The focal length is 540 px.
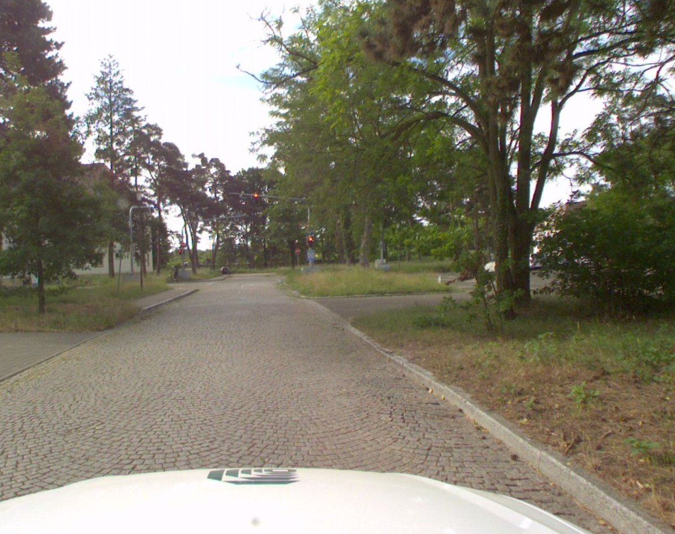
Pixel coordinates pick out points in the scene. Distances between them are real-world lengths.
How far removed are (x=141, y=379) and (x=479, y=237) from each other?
6.32 m

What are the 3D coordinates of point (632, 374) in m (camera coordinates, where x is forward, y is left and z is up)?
(6.01, -2.83, -1.06)

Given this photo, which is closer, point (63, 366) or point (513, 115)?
point (513, 115)

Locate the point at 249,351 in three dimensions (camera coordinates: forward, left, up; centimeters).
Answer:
(939, 159, -145)

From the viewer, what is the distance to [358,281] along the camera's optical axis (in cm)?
2580

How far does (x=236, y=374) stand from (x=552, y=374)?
389cm

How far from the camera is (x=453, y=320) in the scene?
11.1m

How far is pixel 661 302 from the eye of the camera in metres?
11.6

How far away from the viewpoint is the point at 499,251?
11.8 m

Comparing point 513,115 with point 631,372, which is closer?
point 631,372

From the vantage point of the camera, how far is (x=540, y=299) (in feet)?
42.8

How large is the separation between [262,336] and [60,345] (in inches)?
177

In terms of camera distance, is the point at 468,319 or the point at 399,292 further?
the point at 399,292

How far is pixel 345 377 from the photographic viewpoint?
7171 millimetres

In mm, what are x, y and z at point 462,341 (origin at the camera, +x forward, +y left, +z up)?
(9095, -1858, -1160)

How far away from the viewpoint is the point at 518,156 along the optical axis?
1295cm

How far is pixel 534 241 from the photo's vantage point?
42.4 ft

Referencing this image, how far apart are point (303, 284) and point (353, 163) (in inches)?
571

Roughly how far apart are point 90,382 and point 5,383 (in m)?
1.53

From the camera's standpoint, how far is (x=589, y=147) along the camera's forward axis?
45.1 feet

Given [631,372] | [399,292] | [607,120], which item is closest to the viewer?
[631,372]

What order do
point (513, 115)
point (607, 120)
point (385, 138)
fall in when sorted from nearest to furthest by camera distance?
1. point (513, 115)
2. point (385, 138)
3. point (607, 120)

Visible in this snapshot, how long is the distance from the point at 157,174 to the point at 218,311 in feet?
146
